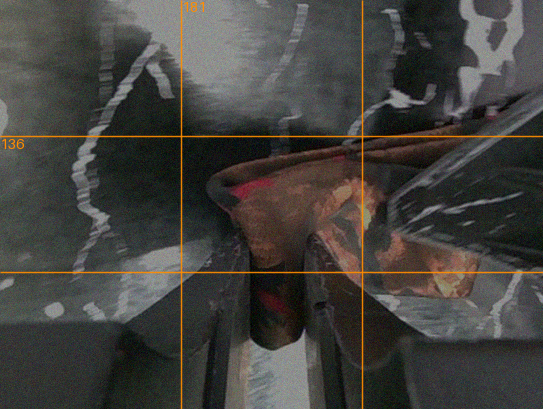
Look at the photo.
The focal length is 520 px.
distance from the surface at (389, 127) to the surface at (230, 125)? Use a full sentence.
The distance separating the surface at (389, 127) and the surface at (230, 125) is roughly 2.1 inches.
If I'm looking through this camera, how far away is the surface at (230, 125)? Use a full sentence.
From the viewpoint of this photo, the surface at (230, 125) is 5.7 inches away.
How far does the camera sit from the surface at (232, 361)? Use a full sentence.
The distance from the camera to the surface at (232, 361) is 3.7 inches.
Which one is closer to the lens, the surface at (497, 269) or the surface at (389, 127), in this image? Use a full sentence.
The nearer to the camera, of the surface at (497, 269) and the surface at (389, 127), is the surface at (389, 127).
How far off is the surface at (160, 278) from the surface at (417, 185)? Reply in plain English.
Straight-line distance, the surface at (417, 185) to the surface at (160, 278): 3.2 inches.
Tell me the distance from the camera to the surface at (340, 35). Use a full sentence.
The camera is separated from the surface at (340, 35) by 5.8 inches.
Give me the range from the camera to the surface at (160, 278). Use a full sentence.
Relative to the camera, the surface at (160, 278) sits at a depth of 6.2 inches.
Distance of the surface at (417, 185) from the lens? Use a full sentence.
Measured from the camera, the surface at (417, 185) is 5.7 inches away.
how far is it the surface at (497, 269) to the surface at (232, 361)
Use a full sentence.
The direct distance between the surface at (497, 269) and the surface at (232, 361) works out to 6.0 inches.
